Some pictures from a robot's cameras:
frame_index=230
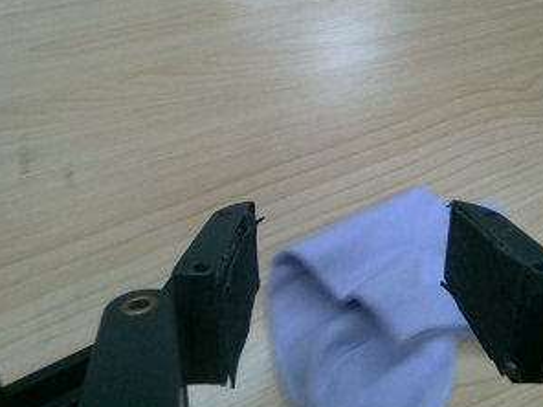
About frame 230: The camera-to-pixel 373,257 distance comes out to 7 in.
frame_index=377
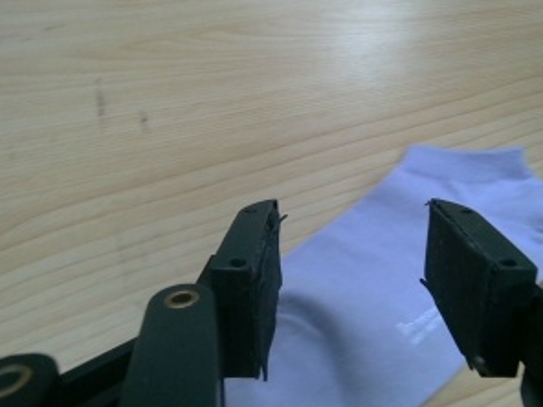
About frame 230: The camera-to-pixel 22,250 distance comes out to 8 in.
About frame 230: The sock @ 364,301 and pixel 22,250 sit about 6 in from each other.
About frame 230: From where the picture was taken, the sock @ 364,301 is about 6 in away.
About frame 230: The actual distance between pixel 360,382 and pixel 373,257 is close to 2 in.
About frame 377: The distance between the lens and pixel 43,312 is 6 in.
